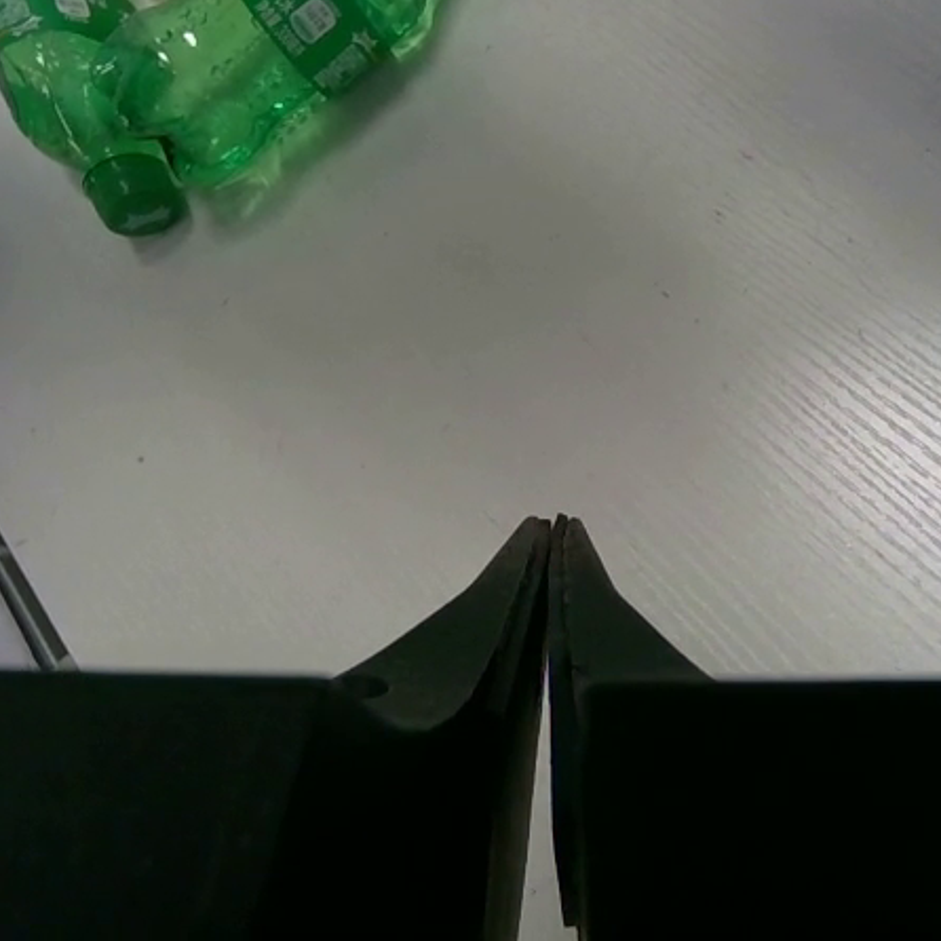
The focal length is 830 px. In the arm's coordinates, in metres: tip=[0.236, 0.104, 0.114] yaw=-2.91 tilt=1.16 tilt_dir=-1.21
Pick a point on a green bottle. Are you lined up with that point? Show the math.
Green bottle: at (283, 13)
Spot straight below the gripper: (667, 585)
Error right in the picture ≈ -0.118 m
Error up in the picture ≈ 0.190 m
Picture right, in the arm's axes = (cos(yaw), sin(yaw)) = (cos(-2.91), sin(-2.91)) = (-0.973, -0.230)
Picture up, in the arm's axes = (-sin(yaw), cos(yaw)) = (0.230, -0.973)
Move = error right × picture right + error up × picture up = -0.118 × (-0.973, -0.230) + 0.190 × (0.230, -0.973) = (0.159, -0.158) m
New position = tip + move = (0.236, 0.104) + (0.159, -0.158) = (0.395, -0.054) m
Distance to move = √(0.159² + (-0.158)²) = 0.224 m
Lined up (within 0.02 m)? 0.224 ≥ 0.02, so no
